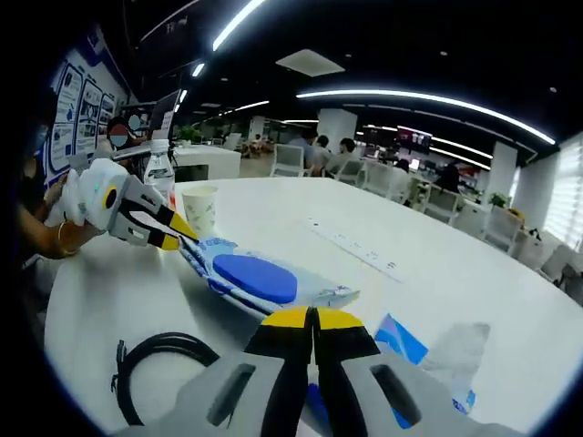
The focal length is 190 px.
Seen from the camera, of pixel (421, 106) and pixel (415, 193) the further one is pixel (421, 106).
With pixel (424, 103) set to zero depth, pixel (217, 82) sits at 0.71 meters.
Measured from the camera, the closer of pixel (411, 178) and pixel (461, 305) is pixel (461, 305).
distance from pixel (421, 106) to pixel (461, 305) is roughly 4.84 meters
